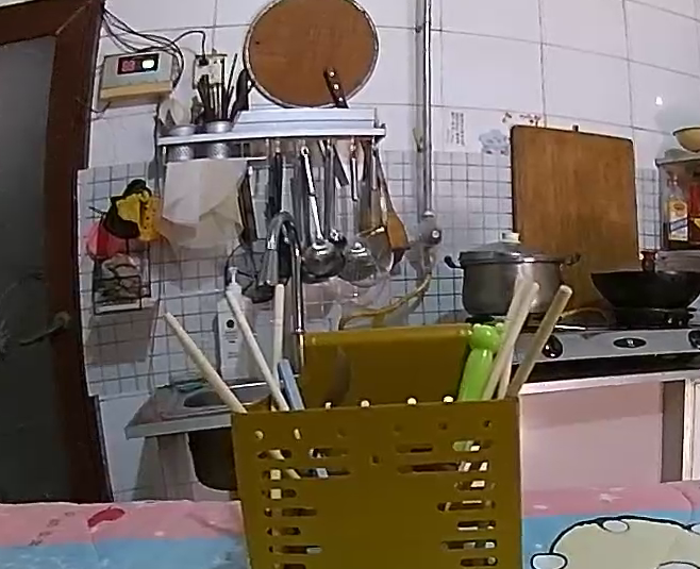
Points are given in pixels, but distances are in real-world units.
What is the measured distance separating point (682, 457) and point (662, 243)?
86.8 cm

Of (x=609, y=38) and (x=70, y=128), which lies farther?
(x=609, y=38)

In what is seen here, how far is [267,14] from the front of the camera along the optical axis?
1.735 meters

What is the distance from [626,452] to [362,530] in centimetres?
122.1

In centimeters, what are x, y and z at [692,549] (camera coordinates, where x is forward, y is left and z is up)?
(34.9, -21.5, -16.4)

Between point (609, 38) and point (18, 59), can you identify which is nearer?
point (18, 59)

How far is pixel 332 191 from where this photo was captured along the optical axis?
1712mm

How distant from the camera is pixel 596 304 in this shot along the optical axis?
1.670 meters

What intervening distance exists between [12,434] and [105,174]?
0.720 m

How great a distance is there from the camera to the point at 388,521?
0.319 m

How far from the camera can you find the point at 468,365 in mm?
380

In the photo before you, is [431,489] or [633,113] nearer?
[431,489]

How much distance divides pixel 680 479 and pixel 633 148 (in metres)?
1.127

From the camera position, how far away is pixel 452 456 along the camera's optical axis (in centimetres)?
31.4

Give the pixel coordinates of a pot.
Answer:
[513,274]

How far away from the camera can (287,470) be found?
0.330 m

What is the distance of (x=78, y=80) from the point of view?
1.654 meters

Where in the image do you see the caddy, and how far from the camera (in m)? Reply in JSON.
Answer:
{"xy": [385, 519], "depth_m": 0.319}

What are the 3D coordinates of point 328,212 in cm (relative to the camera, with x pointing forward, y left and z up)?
(169.6, 6.0, 18.7)
